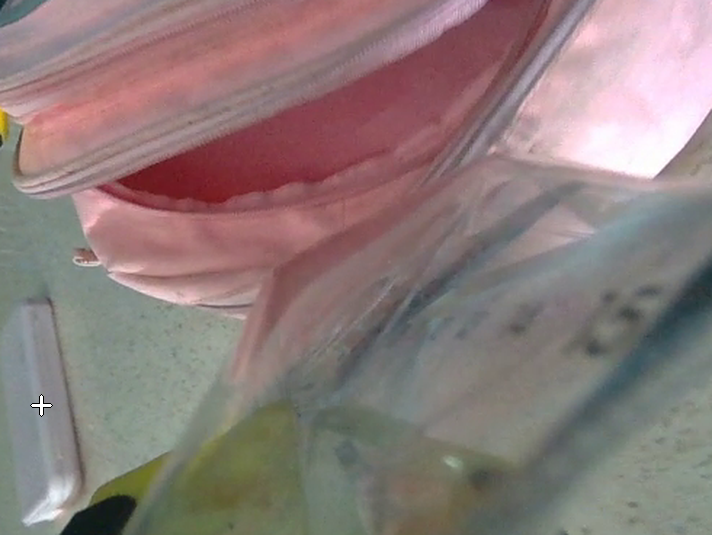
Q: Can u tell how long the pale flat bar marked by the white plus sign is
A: It's about 20.6 cm long.
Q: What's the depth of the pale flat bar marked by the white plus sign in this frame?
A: About 51.1 cm from the camera.
